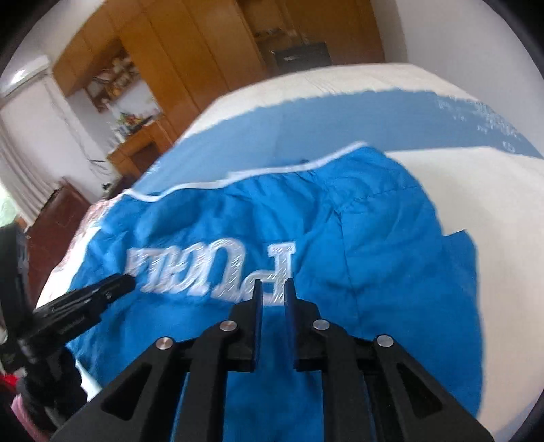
pixel [347, 389] observed depth: 4.5 cm
d_depth(pixel [340, 268], pixel [326, 324]): 7.3 cm
d(pixel [270, 236], pixel [307, 332]): 12.1 cm
pixel [270, 236] vs pixel [307, 332] depth delta: 11.5 cm
depth to pixel [272, 295]: 15.5 cm
